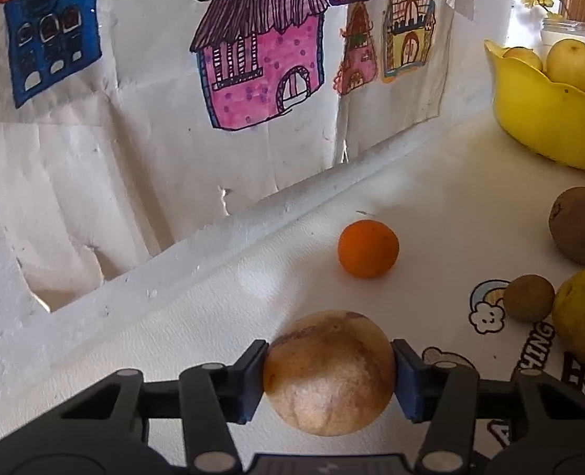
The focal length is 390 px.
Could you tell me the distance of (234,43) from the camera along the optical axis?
0.159 meters

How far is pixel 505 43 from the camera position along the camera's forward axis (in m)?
0.411

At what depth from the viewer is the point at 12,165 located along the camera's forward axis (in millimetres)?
110

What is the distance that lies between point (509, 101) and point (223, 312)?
360 mm

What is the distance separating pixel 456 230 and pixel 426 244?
0.101 feet

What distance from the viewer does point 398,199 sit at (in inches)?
10.92

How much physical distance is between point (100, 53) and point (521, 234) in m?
0.278

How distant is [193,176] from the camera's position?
0.550 feet

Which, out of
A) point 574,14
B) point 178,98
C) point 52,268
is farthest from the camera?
point 574,14

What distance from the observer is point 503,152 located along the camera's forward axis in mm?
354

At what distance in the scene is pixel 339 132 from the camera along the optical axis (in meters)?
0.231

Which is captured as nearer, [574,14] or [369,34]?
[369,34]

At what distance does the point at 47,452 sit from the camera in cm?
5.4

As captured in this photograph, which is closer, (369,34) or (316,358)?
(316,358)

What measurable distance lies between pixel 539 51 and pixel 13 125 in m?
0.447

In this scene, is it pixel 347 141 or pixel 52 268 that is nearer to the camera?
pixel 52 268

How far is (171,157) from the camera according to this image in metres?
0.157

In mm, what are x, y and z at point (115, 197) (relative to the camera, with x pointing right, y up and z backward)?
(-69, 16, -139)

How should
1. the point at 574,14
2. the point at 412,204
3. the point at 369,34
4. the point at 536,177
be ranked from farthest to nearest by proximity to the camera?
the point at 574,14 > the point at 536,177 > the point at 412,204 > the point at 369,34

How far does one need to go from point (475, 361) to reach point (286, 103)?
162 mm

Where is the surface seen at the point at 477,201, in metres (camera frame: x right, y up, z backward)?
(0.144, 0.029, -0.281)

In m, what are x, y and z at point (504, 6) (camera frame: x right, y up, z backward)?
(0.256, 0.297, -0.370)

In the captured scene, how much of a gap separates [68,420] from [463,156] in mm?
365
